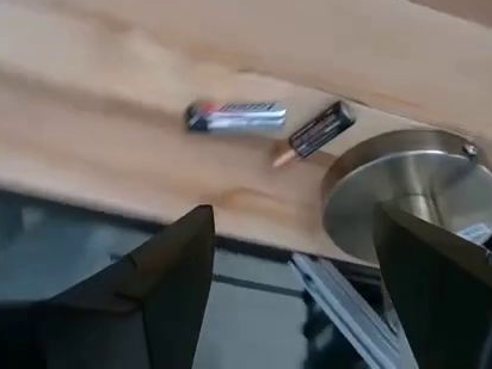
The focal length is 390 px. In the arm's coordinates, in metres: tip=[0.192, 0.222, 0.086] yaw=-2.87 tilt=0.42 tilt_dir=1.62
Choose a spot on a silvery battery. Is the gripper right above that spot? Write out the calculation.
Silvery battery: pixel (235, 117)
Spot straight below the gripper: (309, 45)
Error right in the picture ~ -0.034 m
Error up in the picture ~ -0.037 m
Picture right, in the arm's axes = (cos(yaw), sin(yaw)) = (cos(-2.87), sin(-2.87)) = (-0.963, -0.268)
Picture up, in the arm's axes = (-sin(yaw), cos(yaw)) = (0.268, -0.963)
Move = error right * picture right + error up * picture up = -0.034 * (-0.963, -0.268) + (-0.037) * (0.268, -0.963) = (0.023, 0.045) m
Target = tip + move = (0.192, 0.222) + (0.023, 0.045) = (0.215, 0.267) m
Distance to move = sqrt(0.023**2 + 0.045**2) = 0.051 m
Lined up (within 0.02 m)? 0.051 >= 0.02, so no
